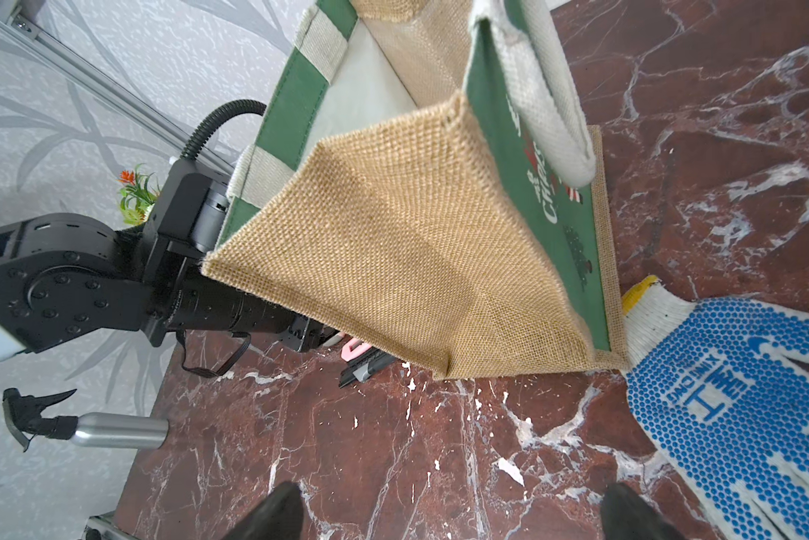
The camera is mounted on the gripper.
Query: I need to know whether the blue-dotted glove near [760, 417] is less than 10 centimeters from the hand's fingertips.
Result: No.
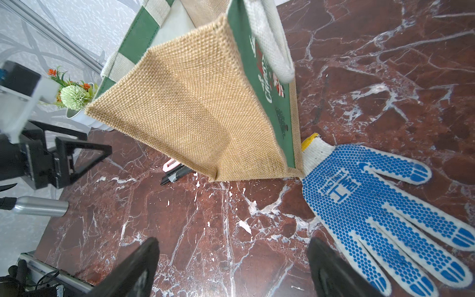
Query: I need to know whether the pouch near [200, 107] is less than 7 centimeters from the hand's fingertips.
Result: No.
